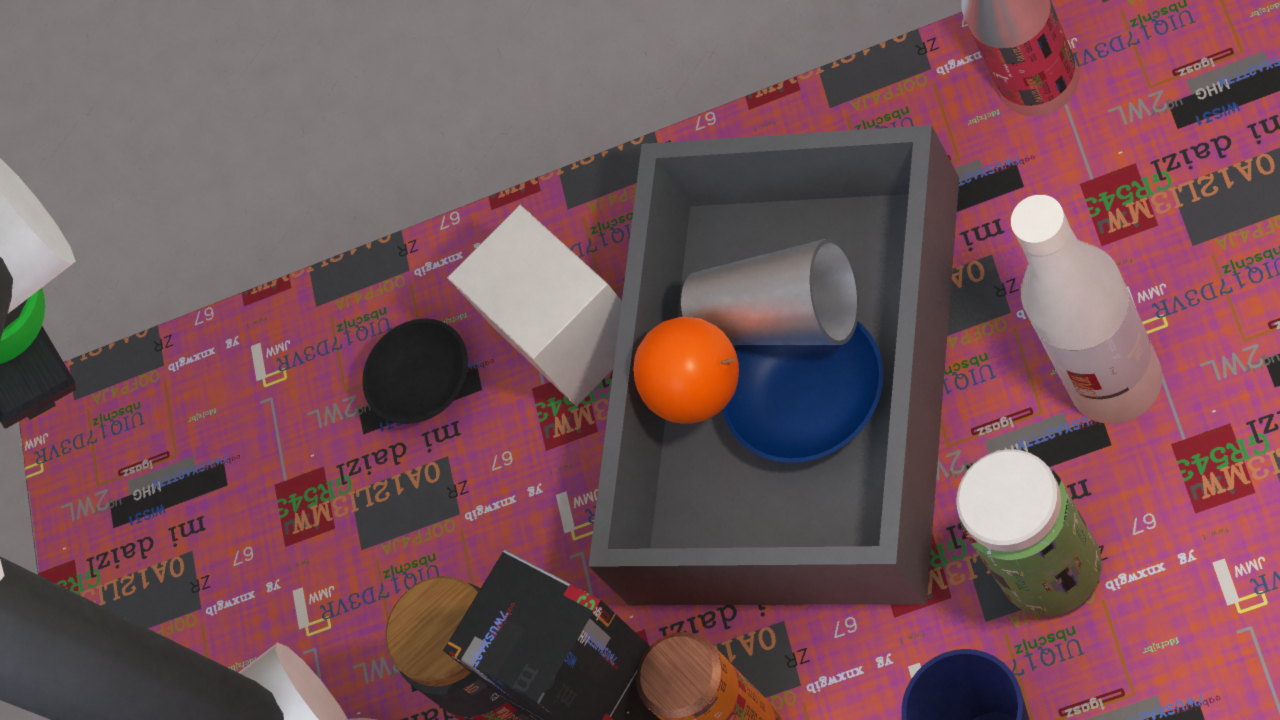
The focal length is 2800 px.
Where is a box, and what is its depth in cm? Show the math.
Location: (544, 303)
Edge pixels: (483, 241), (613, 365)
Span in pixels = √((613 - 483)² + (365 - 241)²) = 180 px
True span ≈ 12.1 cm
Distance = focal length · true span / span in pixels = 2800 · 12.1 / 180 = 188.2 cm
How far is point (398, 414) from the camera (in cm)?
193.4
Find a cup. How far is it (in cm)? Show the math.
Location: (779, 297)
Edge pixels: (682, 291), (857, 291)
Span in pixels = 857 - 682 = 175 px
True span ≈ 11.4 cm
Distance = focal length · true span / span in pixels = 2800 · 11.4 / 175 = 182.4 cm
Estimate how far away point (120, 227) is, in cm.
326.1
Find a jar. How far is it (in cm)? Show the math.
Location: (1028, 532)
Edge pixels: (982, 559), (1075, 506)
Span in pixels = √((1075 - 982)² + (559 - 506)²) = 107 px
True span ≈ 6.2 cm
Distance = focal length · true span / span in pixels = 2800 · 6.2 / 107 = 162.2 cm
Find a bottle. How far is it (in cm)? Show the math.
Location: (1084, 317)
Edge pixels: (1036, 330), (1125, 285)
Span in pixels = √((1125 - 1036)² + (330 - 285)²) = 100 px
True span ≈ 5.8 cm
Distance = focal length · true span / span in pixels = 2800 · 5.8 / 100 = 162.4 cm
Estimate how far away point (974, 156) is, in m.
1.88
